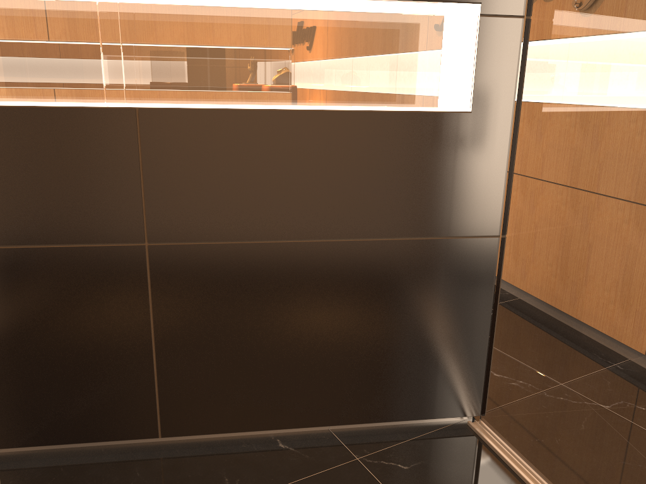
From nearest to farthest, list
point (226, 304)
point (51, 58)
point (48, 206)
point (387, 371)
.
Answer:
point (51, 58) → point (48, 206) → point (226, 304) → point (387, 371)

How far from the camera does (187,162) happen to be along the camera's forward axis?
2.12 m

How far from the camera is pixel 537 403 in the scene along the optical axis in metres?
2.23

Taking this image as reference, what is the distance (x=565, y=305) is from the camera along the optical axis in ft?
6.72

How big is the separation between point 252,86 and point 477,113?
89cm

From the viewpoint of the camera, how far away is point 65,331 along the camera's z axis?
2.23m

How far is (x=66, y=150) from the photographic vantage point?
2047 millimetres

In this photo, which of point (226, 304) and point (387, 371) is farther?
point (387, 371)

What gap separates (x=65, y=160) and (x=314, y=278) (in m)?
1.05

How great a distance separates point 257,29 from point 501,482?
2.01 m

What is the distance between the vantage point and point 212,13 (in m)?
2.00

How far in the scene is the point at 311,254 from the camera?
2.30 meters

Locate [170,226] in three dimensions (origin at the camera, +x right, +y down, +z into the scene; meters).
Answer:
(-0.59, -0.06, 2.18)

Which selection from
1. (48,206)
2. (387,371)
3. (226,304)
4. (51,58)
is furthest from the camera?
(387,371)

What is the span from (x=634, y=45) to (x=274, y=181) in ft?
4.23

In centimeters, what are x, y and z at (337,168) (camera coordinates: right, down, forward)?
(6, -29, 221)

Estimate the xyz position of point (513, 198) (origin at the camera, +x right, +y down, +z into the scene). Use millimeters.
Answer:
(779, -179, 2284)

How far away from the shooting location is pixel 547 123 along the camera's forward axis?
2067mm

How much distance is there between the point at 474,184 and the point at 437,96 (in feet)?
1.31

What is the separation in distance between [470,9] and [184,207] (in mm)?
1327

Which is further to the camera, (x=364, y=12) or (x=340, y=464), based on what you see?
(x=340, y=464)

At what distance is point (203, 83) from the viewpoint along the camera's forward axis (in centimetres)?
206

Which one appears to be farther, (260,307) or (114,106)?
(260,307)
